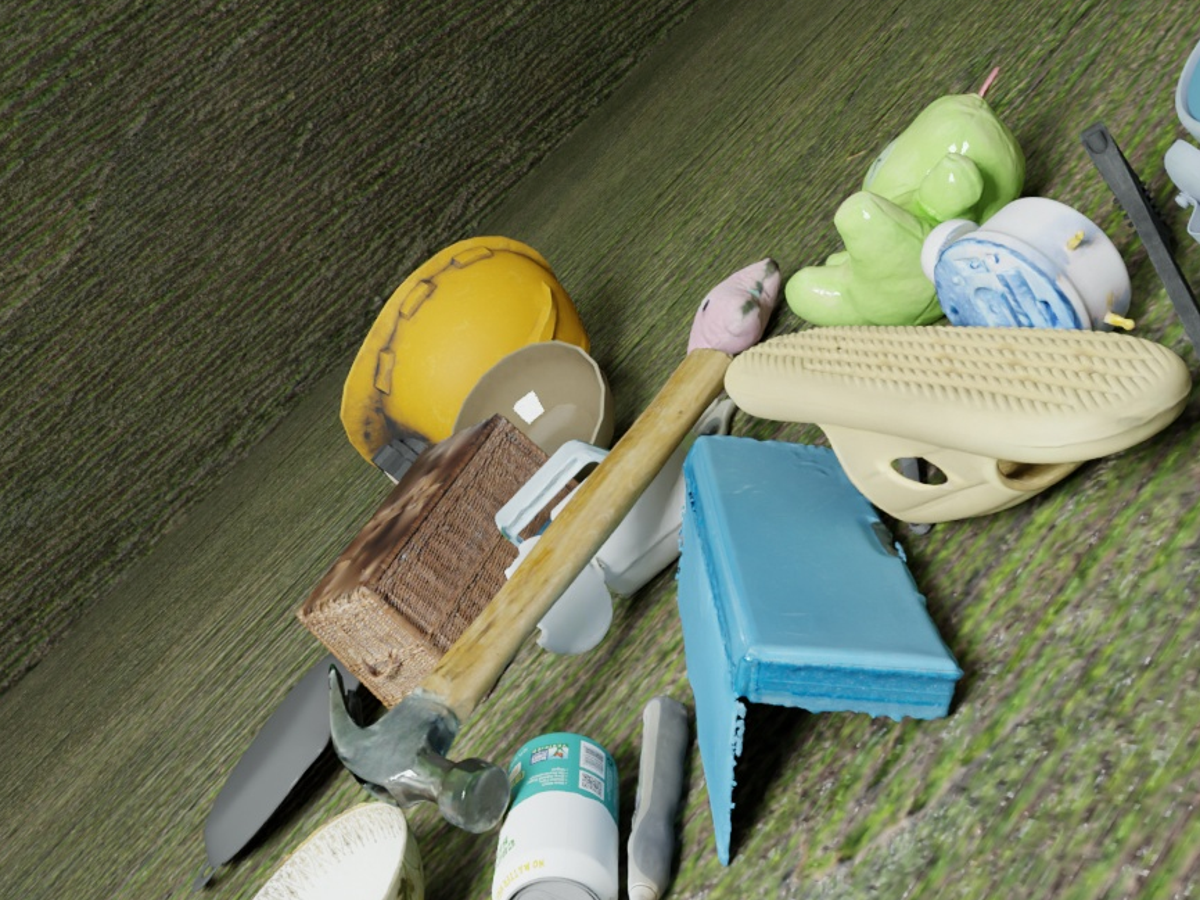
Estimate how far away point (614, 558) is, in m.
0.72
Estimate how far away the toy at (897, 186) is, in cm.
81.4
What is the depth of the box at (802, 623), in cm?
61.2
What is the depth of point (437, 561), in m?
0.85
